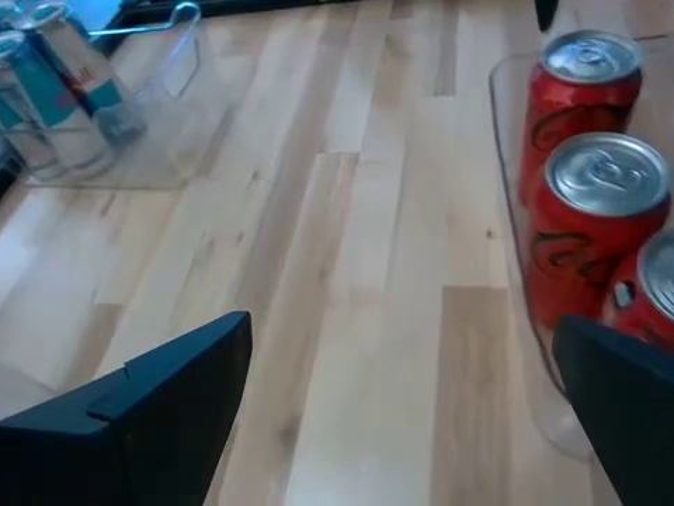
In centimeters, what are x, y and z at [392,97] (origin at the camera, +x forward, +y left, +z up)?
(48.3, -6.0, 16.5)

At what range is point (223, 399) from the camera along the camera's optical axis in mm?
92

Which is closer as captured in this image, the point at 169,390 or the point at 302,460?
the point at 169,390

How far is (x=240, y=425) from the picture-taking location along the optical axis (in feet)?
1.032

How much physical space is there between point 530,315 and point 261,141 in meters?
0.320

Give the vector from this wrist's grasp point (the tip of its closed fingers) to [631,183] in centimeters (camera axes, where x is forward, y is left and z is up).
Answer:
(9.7, -12.2, 5.3)

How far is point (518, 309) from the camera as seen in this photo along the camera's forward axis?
317 millimetres

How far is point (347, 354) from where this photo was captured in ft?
1.071

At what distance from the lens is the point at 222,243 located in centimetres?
41.4

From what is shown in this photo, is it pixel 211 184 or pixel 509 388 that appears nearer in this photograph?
pixel 509 388

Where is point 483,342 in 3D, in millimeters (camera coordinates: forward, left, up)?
(309, -102, -62)

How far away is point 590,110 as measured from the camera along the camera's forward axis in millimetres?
258

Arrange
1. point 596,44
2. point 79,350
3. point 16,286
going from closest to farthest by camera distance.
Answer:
point 596,44 → point 79,350 → point 16,286

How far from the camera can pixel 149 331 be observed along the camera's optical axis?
0.377 m

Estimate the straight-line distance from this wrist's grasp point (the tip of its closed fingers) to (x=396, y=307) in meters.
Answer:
0.233

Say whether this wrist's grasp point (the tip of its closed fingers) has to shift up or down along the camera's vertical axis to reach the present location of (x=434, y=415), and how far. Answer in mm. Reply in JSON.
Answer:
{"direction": "down", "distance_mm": 85}

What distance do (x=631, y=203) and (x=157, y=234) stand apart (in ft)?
1.265

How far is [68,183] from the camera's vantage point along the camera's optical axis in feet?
1.668

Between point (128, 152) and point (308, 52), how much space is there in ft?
0.798

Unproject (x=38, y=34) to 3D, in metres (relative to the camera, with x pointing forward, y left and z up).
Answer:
(0.432, 0.273, 0.201)

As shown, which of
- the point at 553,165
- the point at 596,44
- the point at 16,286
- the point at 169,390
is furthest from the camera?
the point at 16,286

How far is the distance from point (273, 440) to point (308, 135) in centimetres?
30.0

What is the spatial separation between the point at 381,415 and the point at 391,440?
1.7 centimetres

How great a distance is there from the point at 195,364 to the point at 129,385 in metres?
0.012

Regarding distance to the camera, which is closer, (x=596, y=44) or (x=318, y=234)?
(x=596, y=44)

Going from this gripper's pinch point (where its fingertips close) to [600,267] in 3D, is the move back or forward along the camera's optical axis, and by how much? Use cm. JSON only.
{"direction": "forward", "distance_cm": 11.1}

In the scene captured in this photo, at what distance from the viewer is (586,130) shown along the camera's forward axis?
26.6cm
